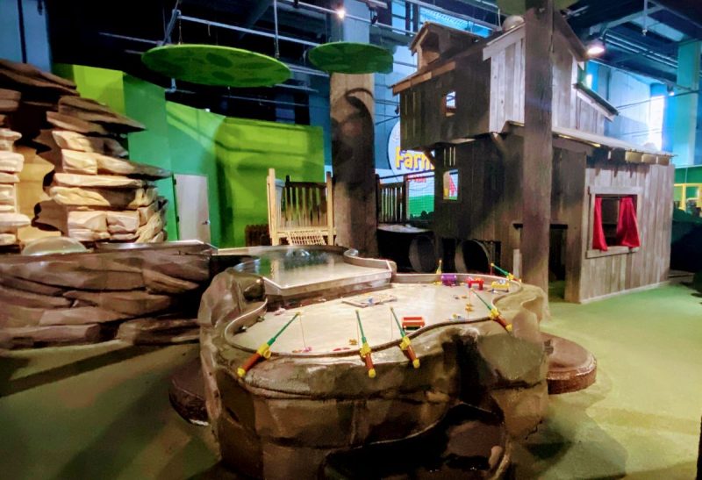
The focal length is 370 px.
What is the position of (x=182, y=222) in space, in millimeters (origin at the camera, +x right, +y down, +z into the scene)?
(-4325, -452, 9625)

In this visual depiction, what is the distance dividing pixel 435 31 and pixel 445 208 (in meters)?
4.03

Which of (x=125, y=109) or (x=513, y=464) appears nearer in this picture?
(x=513, y=464)

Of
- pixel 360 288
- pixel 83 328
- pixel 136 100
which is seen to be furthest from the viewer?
pixel 136 100

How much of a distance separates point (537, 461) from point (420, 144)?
23.5 feet

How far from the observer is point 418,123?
887 centimetres

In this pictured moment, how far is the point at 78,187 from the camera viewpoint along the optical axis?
5.99 m

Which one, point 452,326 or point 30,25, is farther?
point 30,25

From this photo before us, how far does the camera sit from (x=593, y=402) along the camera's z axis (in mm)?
3693

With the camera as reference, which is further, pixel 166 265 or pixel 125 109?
pixel 125 109

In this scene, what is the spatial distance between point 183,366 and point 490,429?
361cm

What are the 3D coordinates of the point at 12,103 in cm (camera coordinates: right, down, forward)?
(-502, -203, 555)

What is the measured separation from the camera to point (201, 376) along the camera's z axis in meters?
4.08

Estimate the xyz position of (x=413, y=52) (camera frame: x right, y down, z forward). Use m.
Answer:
(1.59, -4.77, 9.49)

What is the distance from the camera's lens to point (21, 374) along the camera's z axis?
14.6 feet

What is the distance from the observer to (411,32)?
11086 mm

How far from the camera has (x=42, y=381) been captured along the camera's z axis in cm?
429

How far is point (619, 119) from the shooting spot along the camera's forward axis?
17703 mm

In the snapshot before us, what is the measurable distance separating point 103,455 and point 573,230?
788cm

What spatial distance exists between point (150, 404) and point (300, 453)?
2.39 metres

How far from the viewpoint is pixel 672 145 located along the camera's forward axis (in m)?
15.8

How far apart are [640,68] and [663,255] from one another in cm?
1174

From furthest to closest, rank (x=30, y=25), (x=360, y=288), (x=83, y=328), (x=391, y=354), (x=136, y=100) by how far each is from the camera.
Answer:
1. (x=136, y=100)
2. (x=30, y=25)
3. (x=83, y=328)
4. (x=360, y=288)
5. (x=391, y=354)
